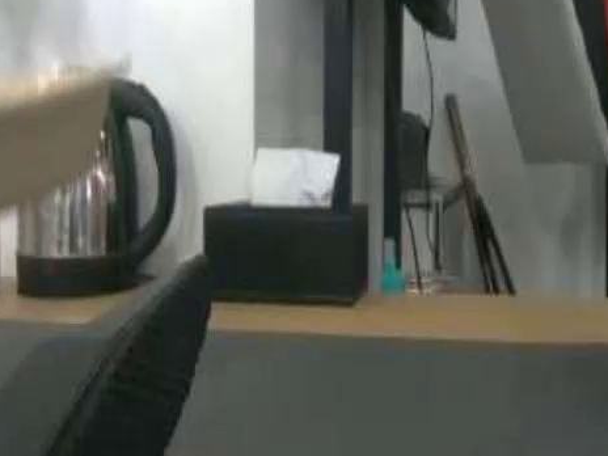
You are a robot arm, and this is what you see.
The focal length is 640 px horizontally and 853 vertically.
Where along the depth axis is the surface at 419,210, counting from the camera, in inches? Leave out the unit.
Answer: 81.1
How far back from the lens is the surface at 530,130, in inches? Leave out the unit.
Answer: 83.6
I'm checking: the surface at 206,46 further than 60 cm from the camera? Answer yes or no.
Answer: Yes
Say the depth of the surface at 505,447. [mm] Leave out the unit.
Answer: 399
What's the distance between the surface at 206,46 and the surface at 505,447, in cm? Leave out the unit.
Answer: 71.0
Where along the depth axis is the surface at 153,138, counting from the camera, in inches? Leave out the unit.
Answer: 37.0
